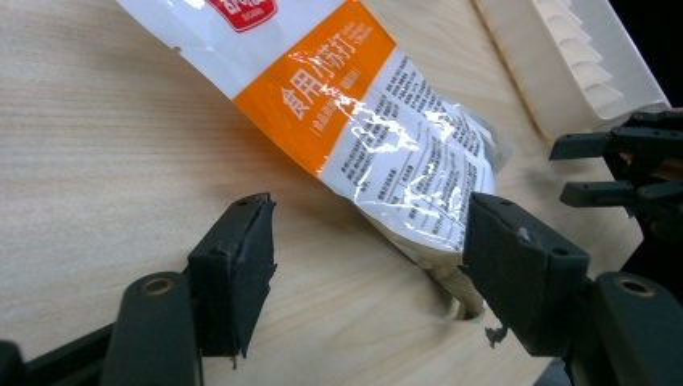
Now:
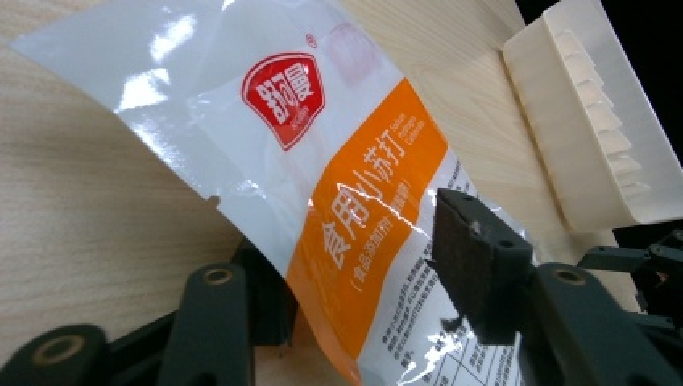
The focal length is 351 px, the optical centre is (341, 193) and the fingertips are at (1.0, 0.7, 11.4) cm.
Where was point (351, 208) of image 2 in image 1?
[309, 83]
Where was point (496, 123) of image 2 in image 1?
[462, 45]
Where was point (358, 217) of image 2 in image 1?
[315, 90]
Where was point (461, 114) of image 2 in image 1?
[423, 35]
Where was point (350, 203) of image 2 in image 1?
[307, 80]
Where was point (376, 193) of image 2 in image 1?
[330, 73]
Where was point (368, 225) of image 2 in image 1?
[323, 95]
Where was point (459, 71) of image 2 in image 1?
out of view
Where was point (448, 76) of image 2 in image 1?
[408, 3]
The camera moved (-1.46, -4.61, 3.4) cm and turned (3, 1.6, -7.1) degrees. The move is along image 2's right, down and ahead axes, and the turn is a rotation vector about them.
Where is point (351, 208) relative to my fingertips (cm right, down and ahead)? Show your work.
Match in image 1: (309, 83)
Lens distortion: small
Corrected for the turn = (309, 83) rotated by (-3, -1.6, 7.1) degrees = (312, 99)
Disparity in y = 99 - 208 = -109 px
Pixels from centre = 99 - 193 = -94 px
Depth = (focal length * move down - pixels from centre * move ahead) / disparity = (351 * (-4.61) - (-94) * 3.4) / (-109) = (-1618.11 - (-319.6)) / (-109) = -1298.51 / (-109) = 11.9 cm
Right of the camera = (x - centre x) * depth / focal length = (351 - 341) * 11.9 / 351 = 0.3 cm
Down from the camera = (y - centre y) * depth / focal length = (208 - 193) * 11.9 / 351 = 0.5 cm
From the fingertips = (right, down, depth) - fingertips = (0.3, 0.5, 11.9) - (1.0, 0.7, 11.4) = (-0.7, -0.2, 0.5) cm
Between the fingers? maybe
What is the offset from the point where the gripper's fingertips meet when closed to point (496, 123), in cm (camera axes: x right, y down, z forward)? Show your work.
Match in image 1: (462, 45)
Lens distortion: small
Corrected for the turn = (462, 45) rotated by (-3, -1.6, 7.1) degrees = (465, 82)
Disparity in y = 82 - 123 = -41 px
Pixels from centre = 82 - 193 = -111 px
Depth = (focal length * move down - pixels from centre * move ahead) / disparity = (351 * (-4.61) - (-111) * 3.4) / (-41) = (-1618.11 - (-377.4)) / (-41) = -1240.71 / (-41) = 30.3 cm
Right of the camera = (x - centre x) * depth / focal length = (496 - 341) * 30.3 / 351 = 13.4 cm
Down from the camera = (y - centre y) * depth / focal length = (123 - 193) * 30.3 / 351 = -6.0 cm
From the fingertips = (right, down, depth) - fingertips = (13.4, -6.0, 30.3) - (1.0, 0.7, 11.4) = (12.4, -6.7, 18.9) cm
Between the fingers? no
